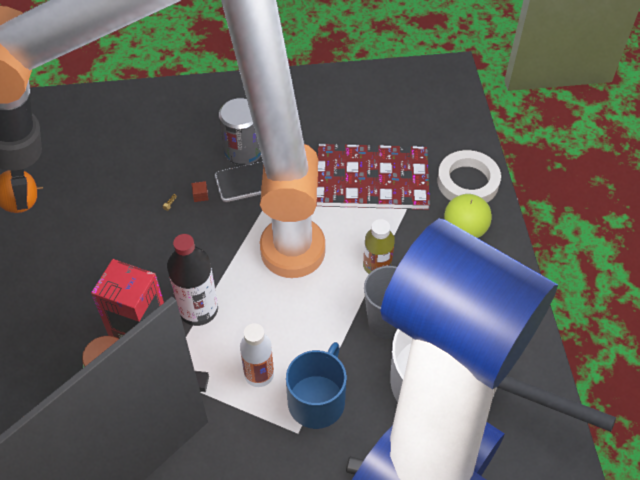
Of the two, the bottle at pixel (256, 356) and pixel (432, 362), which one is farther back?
the bottle at pixel (256, 356)
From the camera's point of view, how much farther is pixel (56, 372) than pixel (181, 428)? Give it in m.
0.21 m
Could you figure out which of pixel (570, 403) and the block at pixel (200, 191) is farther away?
the block at pixel (200, 191)
